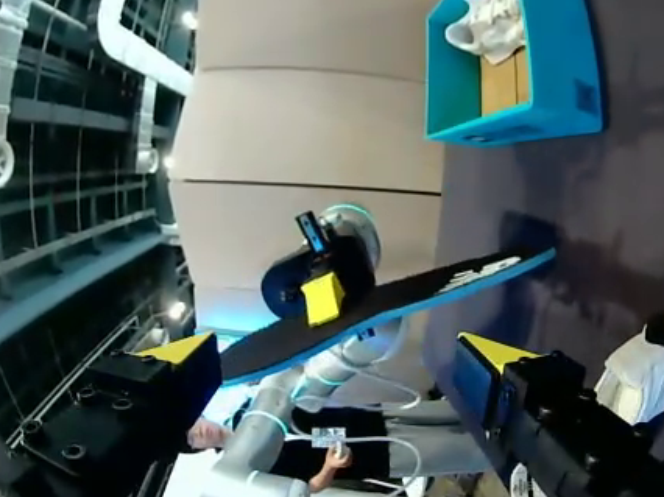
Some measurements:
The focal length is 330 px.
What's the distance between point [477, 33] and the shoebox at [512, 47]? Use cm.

7.5 cm

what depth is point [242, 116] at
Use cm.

160.8 cm

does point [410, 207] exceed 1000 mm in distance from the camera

yes

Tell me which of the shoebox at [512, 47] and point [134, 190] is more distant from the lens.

point [134, 190]

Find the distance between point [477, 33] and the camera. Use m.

0.454 m

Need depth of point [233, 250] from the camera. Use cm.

180.8 cm

